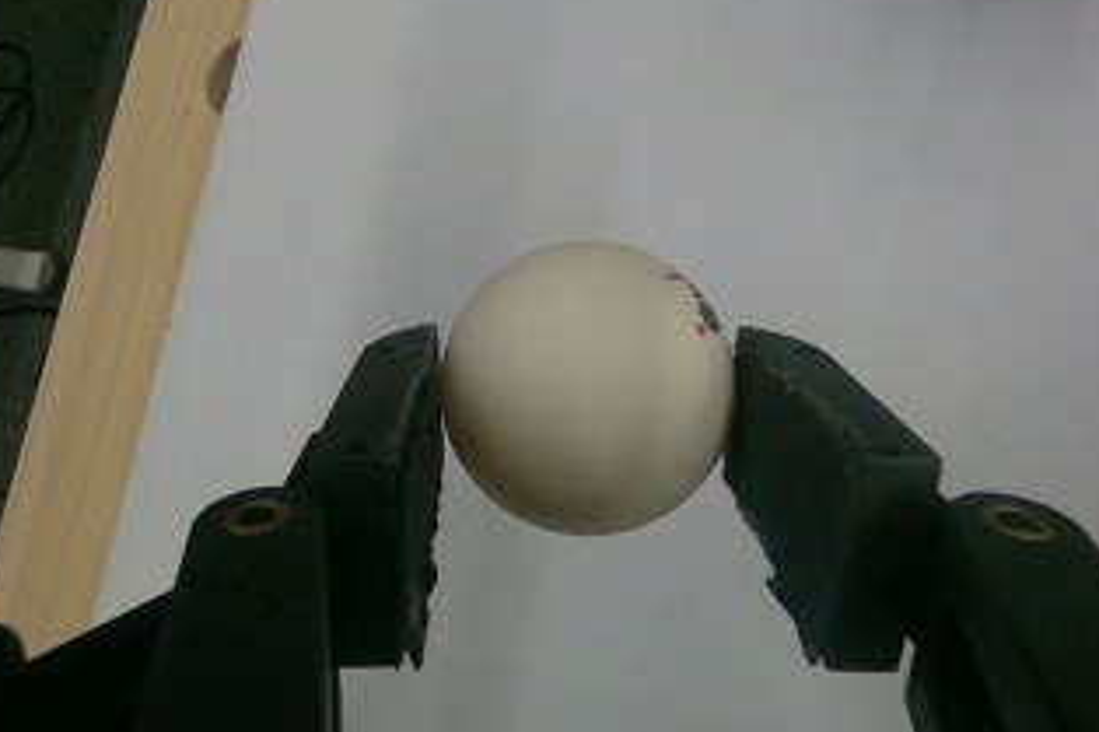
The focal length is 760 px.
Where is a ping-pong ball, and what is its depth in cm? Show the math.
Pixel: (586, 380)
Endpoints: (442, 388), (729, 388)
Apparent span = 729 − 442 = 287 px
Real span ≈ 3.3 cm
Distance from the camera = focal length × real span ÷ apparent span = 760 × 3.3 ÷ 287 = 8.7 cm
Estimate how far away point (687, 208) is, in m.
0.33
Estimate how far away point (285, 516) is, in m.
0.07
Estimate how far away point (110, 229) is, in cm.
44.5
